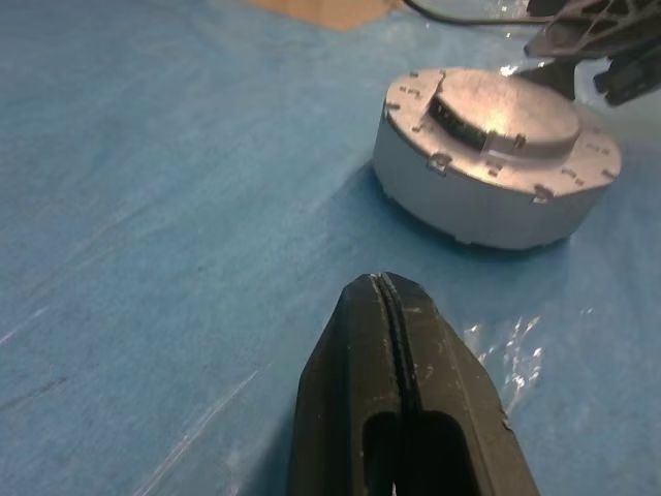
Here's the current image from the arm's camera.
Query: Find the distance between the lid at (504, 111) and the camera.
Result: approximately 14.8 cm
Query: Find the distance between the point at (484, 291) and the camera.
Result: approximately 14.1 cm
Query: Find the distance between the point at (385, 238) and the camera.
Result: approximately 15.6 cm
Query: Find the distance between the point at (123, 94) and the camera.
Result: approximately 20.9 cm
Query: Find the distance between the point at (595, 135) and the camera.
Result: approximately 16.4 cm
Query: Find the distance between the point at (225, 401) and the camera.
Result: approximately 10.2 cm
